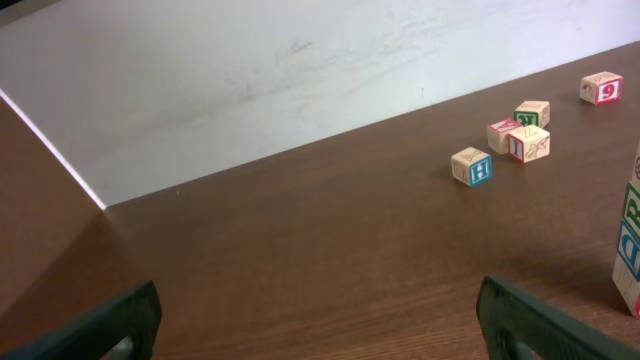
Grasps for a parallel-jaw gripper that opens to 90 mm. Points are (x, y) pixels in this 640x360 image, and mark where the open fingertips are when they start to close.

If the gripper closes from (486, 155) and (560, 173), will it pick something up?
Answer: No

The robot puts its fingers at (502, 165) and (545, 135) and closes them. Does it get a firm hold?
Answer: Yes

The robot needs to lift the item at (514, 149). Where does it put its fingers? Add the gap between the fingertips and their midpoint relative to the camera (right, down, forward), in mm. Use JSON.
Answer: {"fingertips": [[481, 142], [546, 159]], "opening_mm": 84, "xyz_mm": [233, -37, 394]}

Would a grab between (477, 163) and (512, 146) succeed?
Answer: No

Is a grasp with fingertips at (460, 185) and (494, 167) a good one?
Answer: Yes

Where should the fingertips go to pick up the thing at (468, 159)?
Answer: [[448, 186], [499, 162]]

